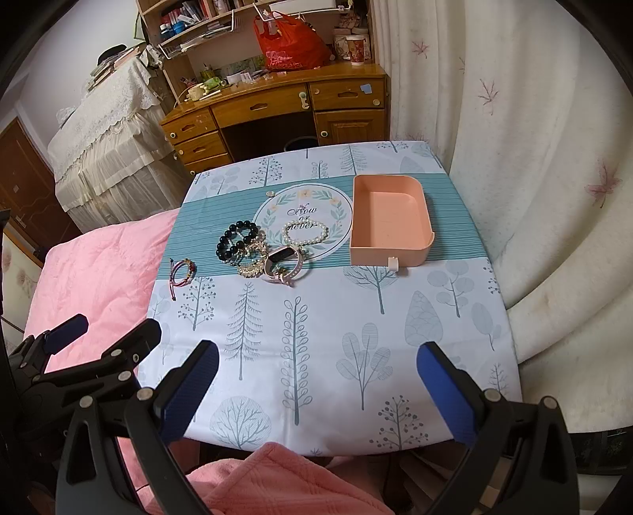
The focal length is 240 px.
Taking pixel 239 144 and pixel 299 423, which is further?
pixel 239 144

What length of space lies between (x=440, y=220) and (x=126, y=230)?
1.108 m

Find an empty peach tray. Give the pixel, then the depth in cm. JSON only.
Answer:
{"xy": [390, 221], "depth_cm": 42.1}

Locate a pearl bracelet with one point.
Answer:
[305, 234]

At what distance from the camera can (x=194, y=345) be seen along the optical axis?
0.362 meters

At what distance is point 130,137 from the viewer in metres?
0.886

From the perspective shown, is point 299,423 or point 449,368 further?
point 299,423

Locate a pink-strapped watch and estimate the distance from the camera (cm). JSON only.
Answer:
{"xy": [285, 266], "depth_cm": 40.9}

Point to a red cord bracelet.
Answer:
(182, 271)

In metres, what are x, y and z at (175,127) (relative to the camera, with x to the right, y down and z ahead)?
(-0.767, -0.785, 0.971)

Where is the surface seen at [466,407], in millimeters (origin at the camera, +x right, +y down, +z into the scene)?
(53, 48, 65)

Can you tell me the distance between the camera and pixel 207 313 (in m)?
0.388

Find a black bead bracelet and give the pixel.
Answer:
(237, 238)

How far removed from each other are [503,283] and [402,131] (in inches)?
25.38

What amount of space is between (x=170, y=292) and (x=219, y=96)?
1020 millimetres

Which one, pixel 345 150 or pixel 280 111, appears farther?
pixel 280 111

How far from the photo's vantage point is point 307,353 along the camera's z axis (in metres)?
0.332

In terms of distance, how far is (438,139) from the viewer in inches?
21.01

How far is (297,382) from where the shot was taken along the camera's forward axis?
0.313 meters

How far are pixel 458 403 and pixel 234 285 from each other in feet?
1.283

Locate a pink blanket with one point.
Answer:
[276,483]

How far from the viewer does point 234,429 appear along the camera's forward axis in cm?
28.7

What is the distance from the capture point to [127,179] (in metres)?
1.121
